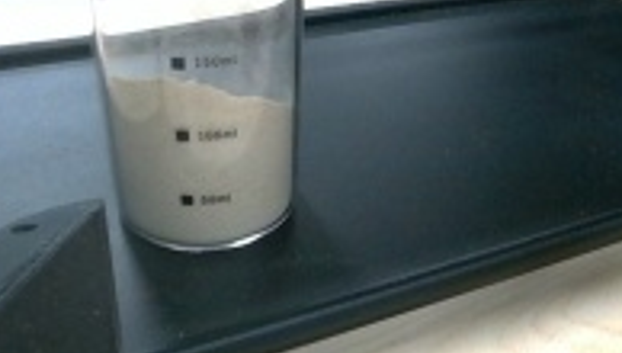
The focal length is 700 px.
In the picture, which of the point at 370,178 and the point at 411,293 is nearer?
the point at 411,293

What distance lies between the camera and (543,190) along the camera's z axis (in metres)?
0.237

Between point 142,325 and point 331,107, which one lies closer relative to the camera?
point 142,325

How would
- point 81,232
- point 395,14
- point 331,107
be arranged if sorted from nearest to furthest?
point 81,232, point 331,107, point 395,14

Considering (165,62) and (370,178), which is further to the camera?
(370,178)

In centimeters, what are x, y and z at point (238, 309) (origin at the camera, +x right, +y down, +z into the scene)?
(-1.9, 3.5, 18.8)

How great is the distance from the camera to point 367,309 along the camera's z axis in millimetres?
187

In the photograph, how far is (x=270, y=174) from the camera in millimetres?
203

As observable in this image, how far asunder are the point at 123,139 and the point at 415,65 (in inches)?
6.38

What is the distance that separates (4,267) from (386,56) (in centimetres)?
26.5

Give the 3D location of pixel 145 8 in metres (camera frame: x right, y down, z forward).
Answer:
(-0.038, -0.040, 0.168)

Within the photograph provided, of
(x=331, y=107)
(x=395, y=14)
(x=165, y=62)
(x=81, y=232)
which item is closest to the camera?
(x=81, y=232)

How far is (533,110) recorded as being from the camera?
11.20 inches

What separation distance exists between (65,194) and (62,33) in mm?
162

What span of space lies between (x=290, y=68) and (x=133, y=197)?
58mm

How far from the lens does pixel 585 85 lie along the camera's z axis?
30.4 centimetres

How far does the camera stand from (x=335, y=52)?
1.064 feet

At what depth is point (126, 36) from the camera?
0.174 meters

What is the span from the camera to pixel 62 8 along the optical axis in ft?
1.294

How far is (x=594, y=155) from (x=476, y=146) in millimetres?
45

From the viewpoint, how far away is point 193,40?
0.171 metres

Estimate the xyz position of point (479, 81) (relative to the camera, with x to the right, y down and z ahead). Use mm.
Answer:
(75, -42, 303)

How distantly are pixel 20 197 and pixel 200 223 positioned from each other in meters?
0.065
